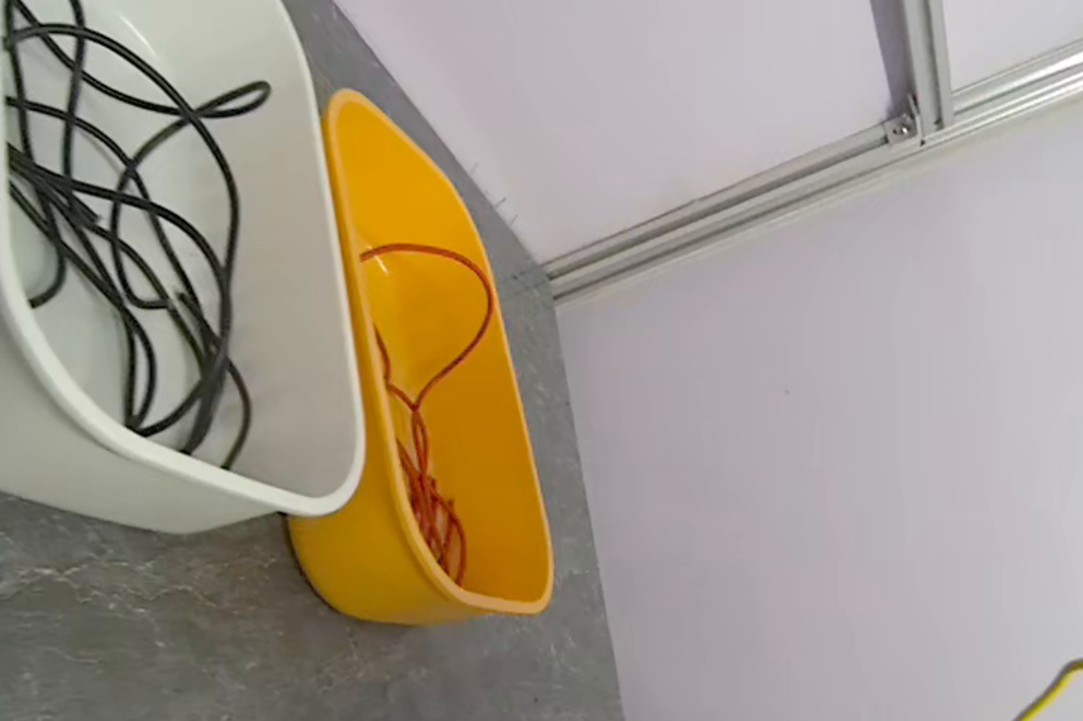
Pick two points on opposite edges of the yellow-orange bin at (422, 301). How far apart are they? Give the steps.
Real size ~ 24.2 cm
Edges: (337, 94), (436, 623)
Apparent size = sqrt((436 - 337)**2 + (623 - 94)**2) = 538 px
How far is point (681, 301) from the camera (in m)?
0.987
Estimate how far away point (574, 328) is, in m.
1.008
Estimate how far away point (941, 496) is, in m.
0.859
